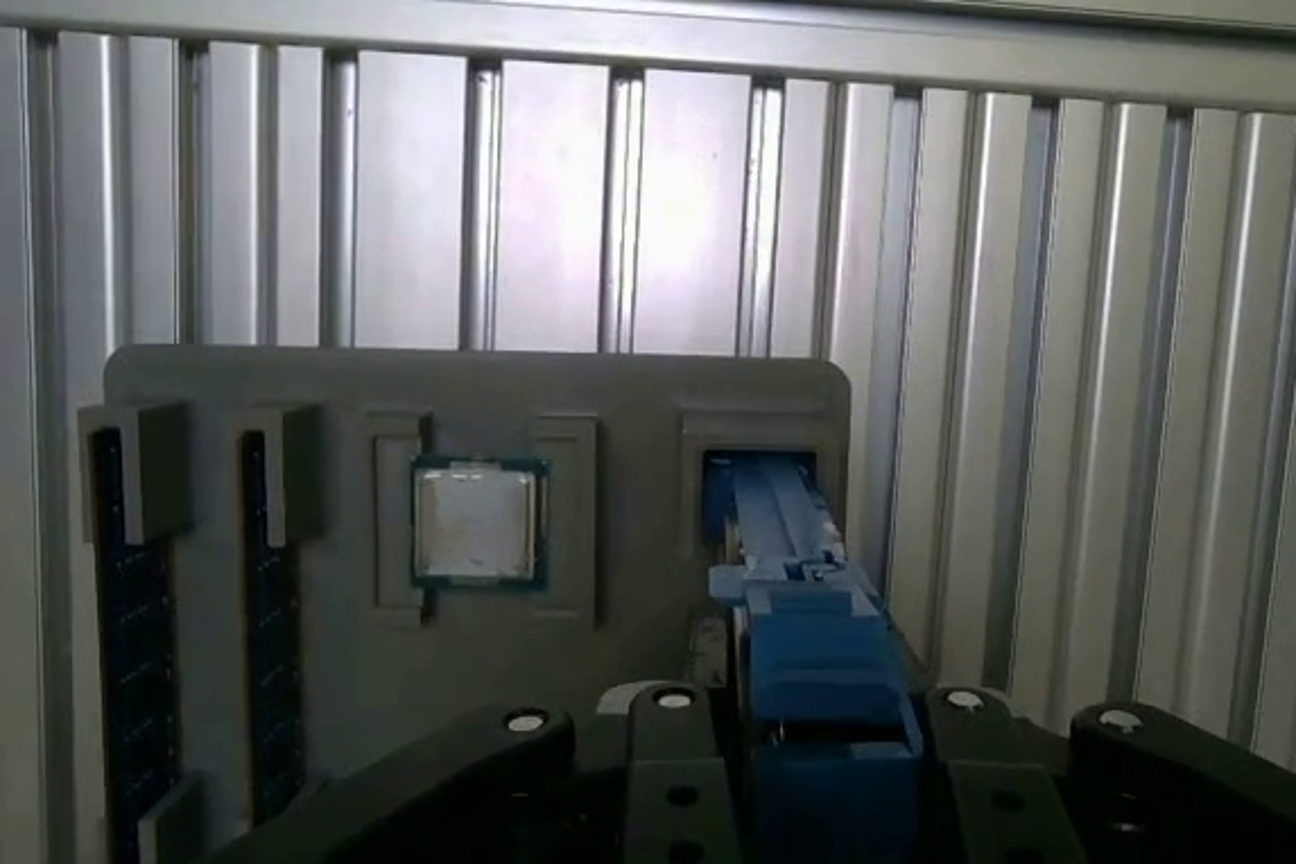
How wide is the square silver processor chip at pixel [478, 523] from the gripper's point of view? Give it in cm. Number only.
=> 3.6
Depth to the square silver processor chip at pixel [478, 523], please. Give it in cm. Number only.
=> 23.8
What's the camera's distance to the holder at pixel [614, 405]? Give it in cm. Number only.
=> 24.6
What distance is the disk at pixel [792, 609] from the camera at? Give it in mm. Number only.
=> 144
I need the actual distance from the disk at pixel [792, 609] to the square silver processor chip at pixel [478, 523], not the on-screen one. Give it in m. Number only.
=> 0.121
